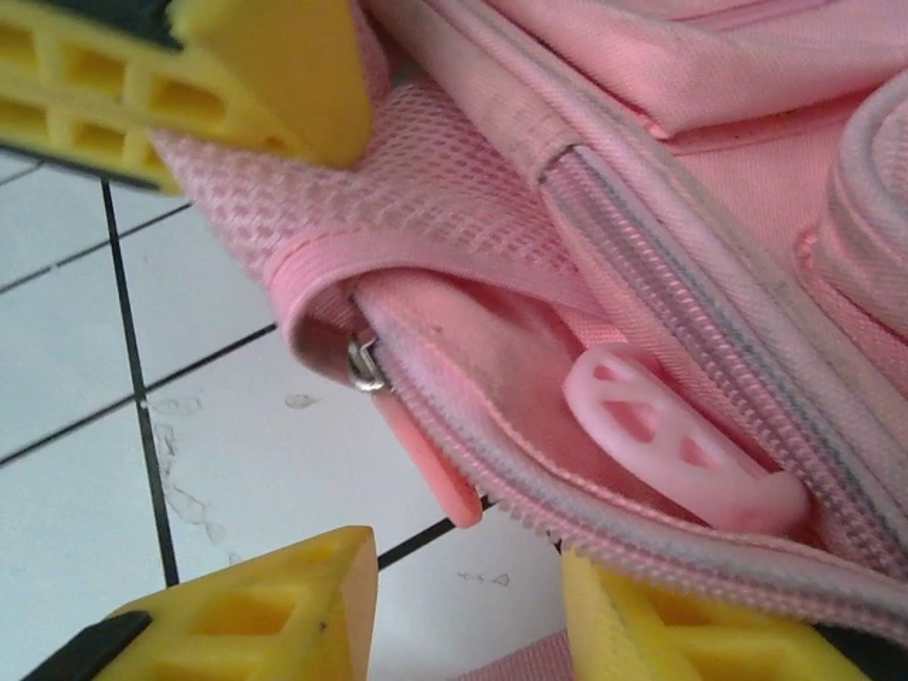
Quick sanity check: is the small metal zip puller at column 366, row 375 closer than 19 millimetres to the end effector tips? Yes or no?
no
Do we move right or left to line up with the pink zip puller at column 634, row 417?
The answer is right.
